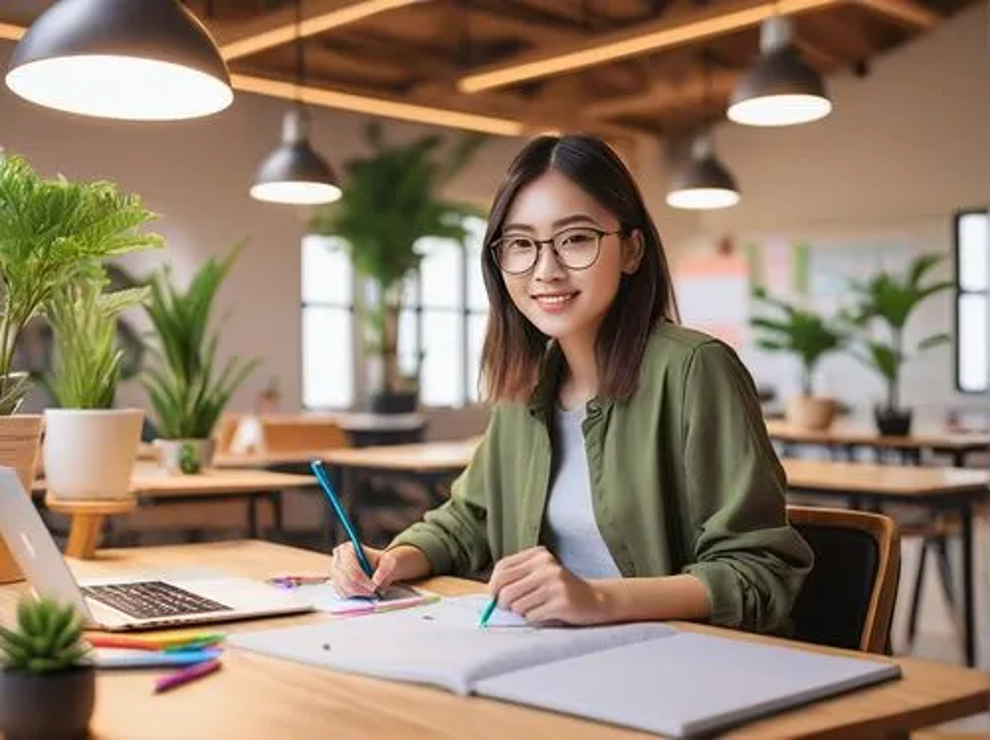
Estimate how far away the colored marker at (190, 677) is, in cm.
119.3
